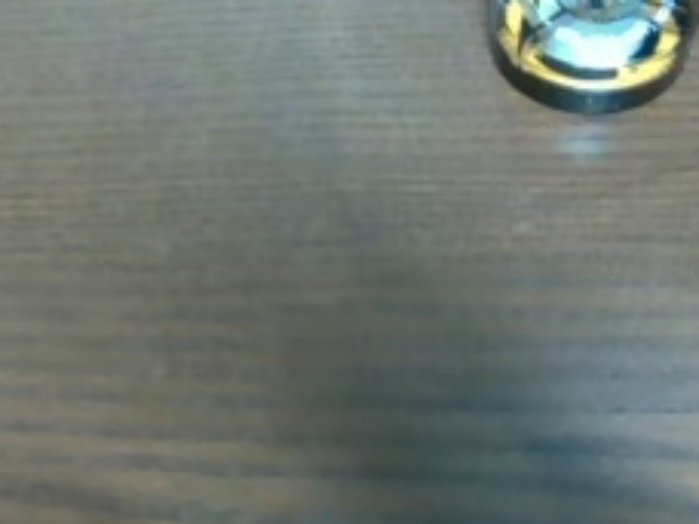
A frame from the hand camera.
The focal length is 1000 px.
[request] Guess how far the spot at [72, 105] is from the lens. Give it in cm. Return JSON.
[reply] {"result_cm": 24.2}
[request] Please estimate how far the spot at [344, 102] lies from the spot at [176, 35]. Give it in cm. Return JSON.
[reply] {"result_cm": 4.9}
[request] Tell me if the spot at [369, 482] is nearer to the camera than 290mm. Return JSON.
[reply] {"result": true}
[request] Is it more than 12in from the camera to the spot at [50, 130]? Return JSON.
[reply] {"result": false}
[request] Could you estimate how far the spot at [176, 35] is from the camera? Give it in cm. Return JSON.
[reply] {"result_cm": 25.3}
